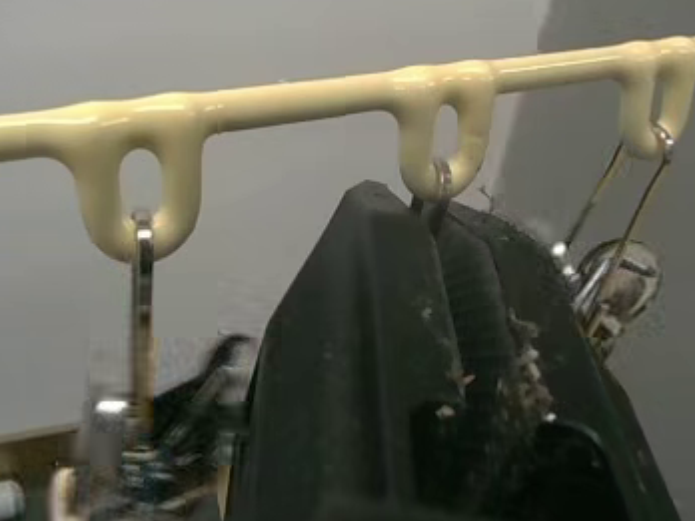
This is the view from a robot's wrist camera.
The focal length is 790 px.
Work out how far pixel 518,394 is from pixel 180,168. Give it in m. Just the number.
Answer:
0.047
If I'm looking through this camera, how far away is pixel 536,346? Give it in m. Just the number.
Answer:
0.071
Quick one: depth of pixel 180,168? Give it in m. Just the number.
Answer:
0.091
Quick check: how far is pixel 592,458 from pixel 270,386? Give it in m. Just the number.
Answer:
0.028
